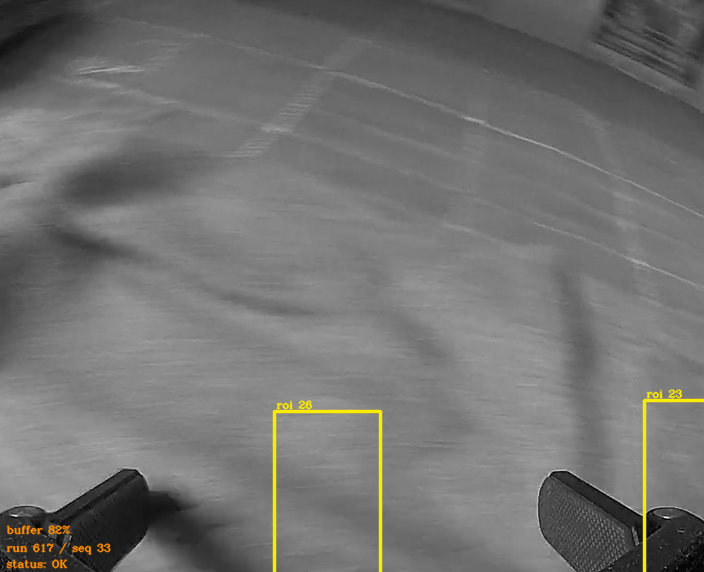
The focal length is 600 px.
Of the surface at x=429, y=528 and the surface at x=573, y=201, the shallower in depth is the surface at x=429, y=528.
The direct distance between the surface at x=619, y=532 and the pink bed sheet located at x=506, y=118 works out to 549 mm.
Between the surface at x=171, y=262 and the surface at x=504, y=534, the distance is 176 mm.
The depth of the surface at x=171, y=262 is 255 mm.
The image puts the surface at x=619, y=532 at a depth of 100 mm.
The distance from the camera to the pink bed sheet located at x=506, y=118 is 591 mm.
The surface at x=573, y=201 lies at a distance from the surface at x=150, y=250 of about 348 mm.
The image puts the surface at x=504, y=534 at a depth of 191 mm.
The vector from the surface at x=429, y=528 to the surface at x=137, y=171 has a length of 208 mm.
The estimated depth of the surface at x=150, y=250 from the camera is 256 mm.
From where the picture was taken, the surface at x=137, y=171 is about 274 mm away.
